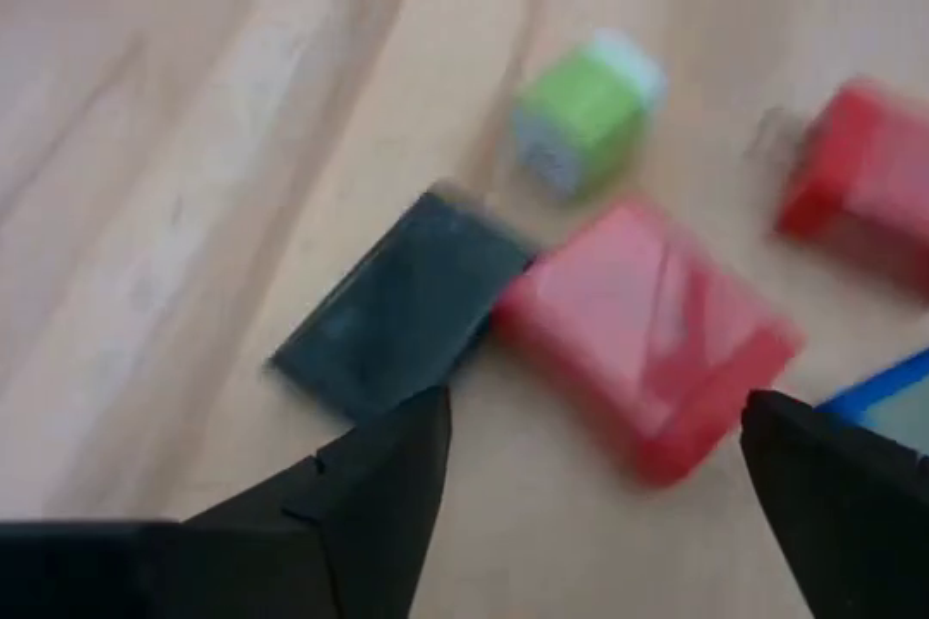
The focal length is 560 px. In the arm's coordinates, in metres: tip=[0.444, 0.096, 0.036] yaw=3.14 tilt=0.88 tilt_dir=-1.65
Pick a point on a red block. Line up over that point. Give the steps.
Red block: at (649, 336)
Going straight down, the gripper lands at: (570, 450)
Gap right in the picture ≈ 0.014 m
Gap up in the picture ≈ 0.018 m
Picture right, in the arm's axes = (cos(yaw), sin(yaw)) = (cos(3.14), sin(3.14)) = (-1.000, 0.002)
Picture up, in the arm's axes = (-sin(yaw), cos(yaw)) = (-0.002, -1.000)
Move = gap right × picture right + gap up × picture up = 0.014 × (-1.000, 0.002) + 0.018 × (-0.002, -1.000) = (-0.014, -0.018) m
Goal = tip + move = (0.444, 0.096) + (-0.014, -0.018) = (0.430, 0.078) m
Distance to move = √((-0.014)² + (-0.018)²) = 0.023 m
Already lined up (within 0.02 m)? 0.023 ≥ 0.02, so no
